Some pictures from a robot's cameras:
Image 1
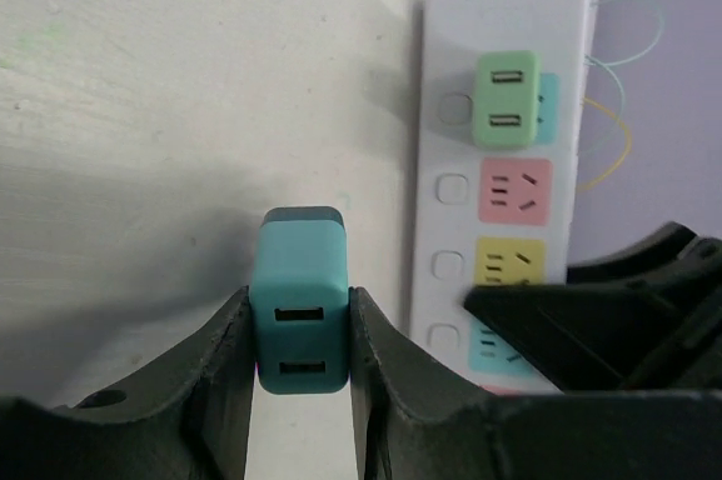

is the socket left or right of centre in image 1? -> right
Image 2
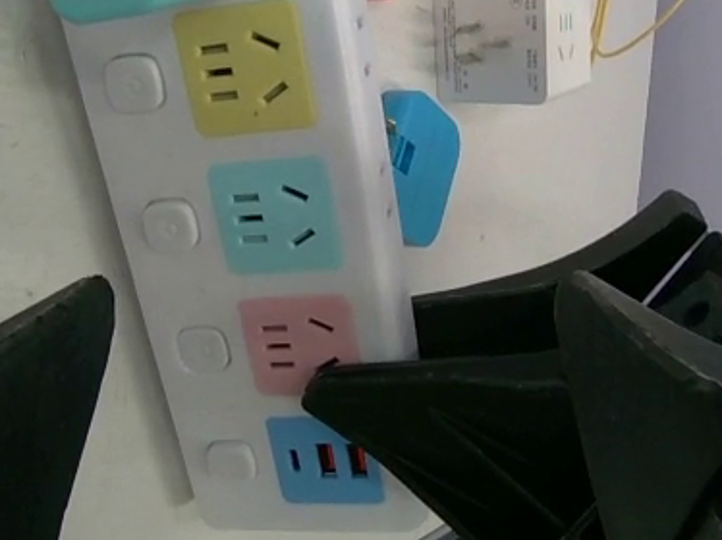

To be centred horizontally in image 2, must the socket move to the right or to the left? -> right
